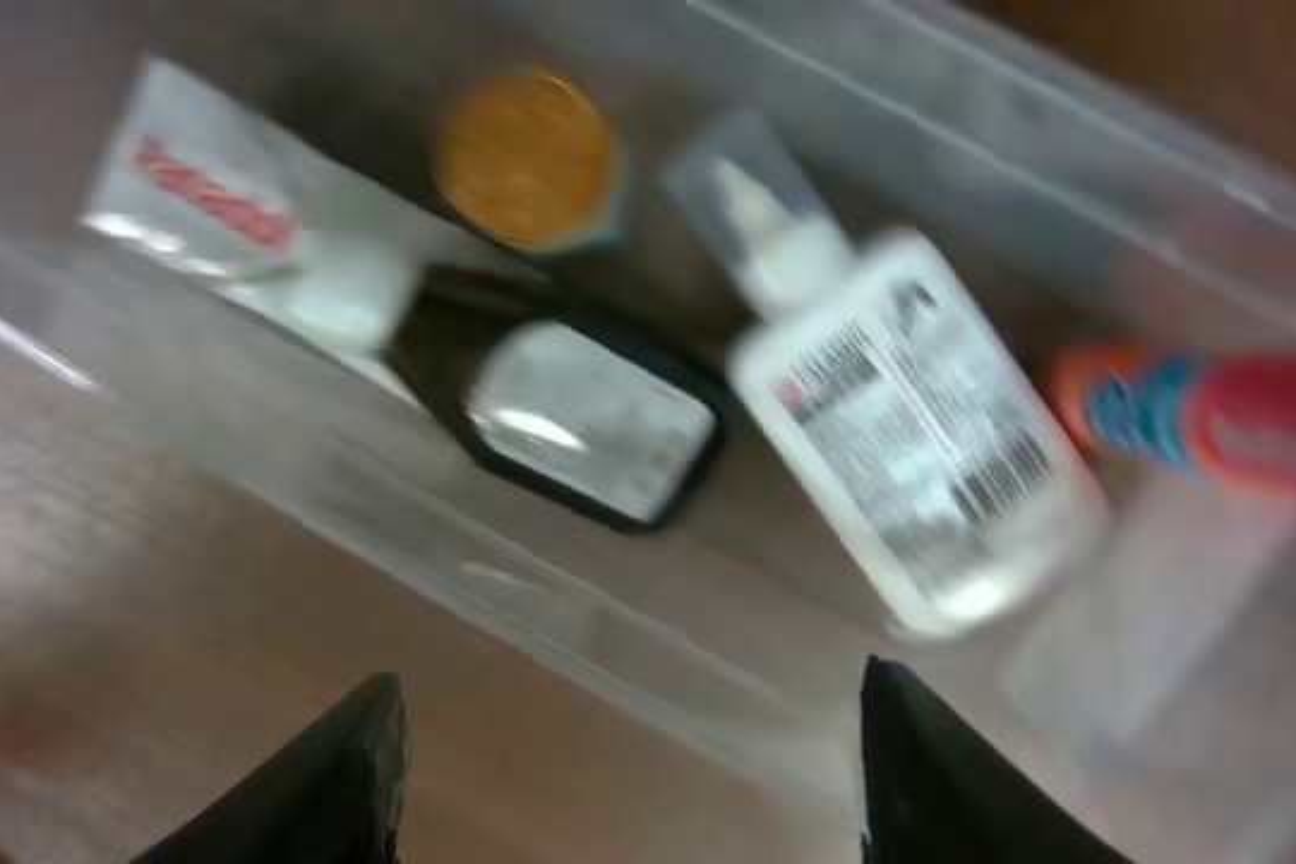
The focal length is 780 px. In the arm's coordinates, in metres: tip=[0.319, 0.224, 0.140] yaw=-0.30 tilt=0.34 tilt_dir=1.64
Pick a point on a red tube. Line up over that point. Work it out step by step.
Red tube: pixel (1258, 421)
Spot straight below the gripper: (656, 517)
Error right in the picture ≈ 0.104 m
Error up in the picture ≈ 0.032 m
Picture right, in the arm's axes = (cos(yaw), sin(yaw)) = (cos(-0.30), sin(-0.30)) = (0.955, -0.296)
Picture up, in the arm's axes = (-sin(yaw), cos(yaw)) = (0.296, 0.955)
Move = error right × picture right + error up × picture up = 0.104 × (0.955, -0.296) + 0.032 × (0.296, 0.955) = (0.109, 0.000) m
New position = tip + move = (0.319, 0.224) + (0.109, 0.000) = (0.428, 0.224) m
Distance to move = √(0.109² + 0.000²) = 0.109 m
Lined up to begin with (within 0.02 m)? 0.109 ≥ 0.02, so no
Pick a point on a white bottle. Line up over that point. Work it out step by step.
White bottle: pixel (925, 457)
Spot straight below the gripper: (656, 517)
Error right in the picture ≈ 0.066 m
Error up in the picture ≈ 0.016 m
Picture right, in the arm's axes = (cos(yaw), sin(yaw)) = (cos(-0.30), sin(-0.30)) = (0.955, -0.296)
Picture up, in the arm's axes = (-sin(yaw), cos(yaw)) = (0.296, 0.955)
Move = error right × picture right + error up × picture up = 0.066 × (0.955, -0.296) + 0.016 × (0.296, 0.955) = (0.068, -0.004) m
New position = tip + move = (0.319, 0.224) + (0.068, -0.004) = (0.387, 0.220) m
Distance to move = √(0.068² + (-0.004)²) = 0.068 m
Lined up to begin with (within 0.02 m)? 0.068 ≥ 0.02, so no
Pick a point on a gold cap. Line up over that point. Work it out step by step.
Gold cap: pixel (531, 157)
Spot straight below the gripper: (656, 517)
Error right in the picture ≈ -0.030 m
Error up in the picture ≈ 0.087 m
Picture right, in the arm's axes = (cos(yaw), sin(yaw)) = (cos(-0.30), sin(-0.30)) = (0.955, -0.296)
Picture up, in the arm's axes = (-sin(yaw), cos(yaw)) = (0.296, 0.955)
Move = error right × picture right + error up × picture up = -0.030 × (0.955, -0.296) + 0.087 × (0.296, 0.955) = (-0.003, 0.092) m
New position = tip + move = (0.319, 0.224) + (-0.003, 0.092) = (0.316, 0.316) m
Distance to move = √((-0.003)² + 0.092²) = 0.092 m
Lined up to begin with (within 0.02 m)? 0.092 ≥ 0.02, so no
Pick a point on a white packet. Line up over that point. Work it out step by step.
White packet: pixel (226, 205)
Spot straight below the gripper: (656, 517)
Error right in the picture ≈ -0.119 m
Error up in the picture ≈ 0.081 m
Picture right, in the arm's axes = (cos(yaw), sin(yaw)) = (cos(-0.30), sin(-0.30)) = (0.955, -0.296)
Picture up, in the arm's axes = (-sin(yaw), cos(yaw)) = (0.296, 0.955)
Move = error right × picture right + error up × picture up = -0.119 × (0.955, -0.296) + 0.081 × (0.296, 0.955) = (-0.090, 0.113) m
New position = tip + move = (0.319, 0.224) + (-0.090, 0.113) = (0.229, 0.337) m
Distance to move = √((-0.090)² + 0.113²) = 0.144 m
Lined up to begin with (within 0.02 m)? 0.144 ≥ 0.02, so no
